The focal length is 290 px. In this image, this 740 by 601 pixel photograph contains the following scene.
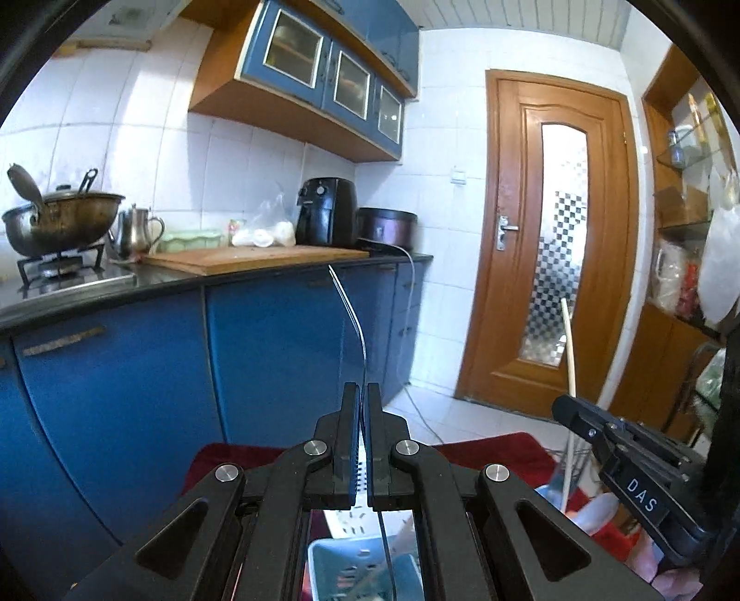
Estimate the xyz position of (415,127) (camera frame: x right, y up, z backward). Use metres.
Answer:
(0.293, 1.083, -1.363)

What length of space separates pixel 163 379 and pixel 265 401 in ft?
0.964

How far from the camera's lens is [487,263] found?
135.7 cm

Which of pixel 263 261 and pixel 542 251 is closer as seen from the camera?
pixel 263 261

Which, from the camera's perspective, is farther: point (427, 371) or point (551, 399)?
point (427, 371)

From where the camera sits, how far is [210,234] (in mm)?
837

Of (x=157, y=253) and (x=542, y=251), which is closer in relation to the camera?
(x=157, y=253)

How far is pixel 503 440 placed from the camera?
16.87 inches

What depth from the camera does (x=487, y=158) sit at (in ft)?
4.011

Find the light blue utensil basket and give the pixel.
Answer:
(333, 562)

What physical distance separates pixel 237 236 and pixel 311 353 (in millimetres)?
470

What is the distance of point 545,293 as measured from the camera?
4.086 ft

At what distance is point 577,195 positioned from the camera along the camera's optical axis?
3.414 feet

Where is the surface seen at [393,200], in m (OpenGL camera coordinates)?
(0.165, 0.662, -1.536)

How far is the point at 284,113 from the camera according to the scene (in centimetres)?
82.2

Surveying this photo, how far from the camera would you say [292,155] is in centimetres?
115.6

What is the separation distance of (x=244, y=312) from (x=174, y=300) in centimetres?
16.7

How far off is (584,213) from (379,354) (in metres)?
1.249
